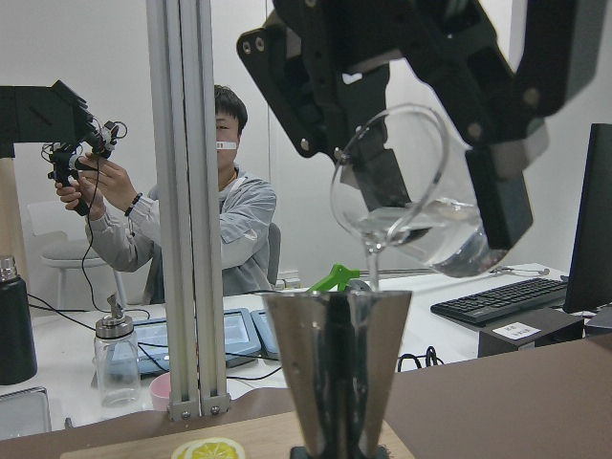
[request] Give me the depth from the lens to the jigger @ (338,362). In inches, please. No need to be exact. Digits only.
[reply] 5
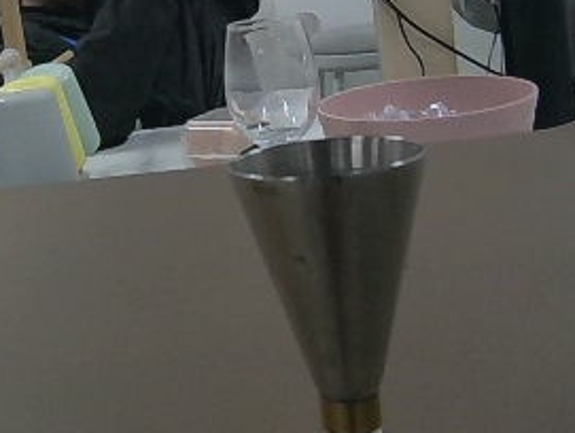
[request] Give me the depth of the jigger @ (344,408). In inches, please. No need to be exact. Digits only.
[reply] 10
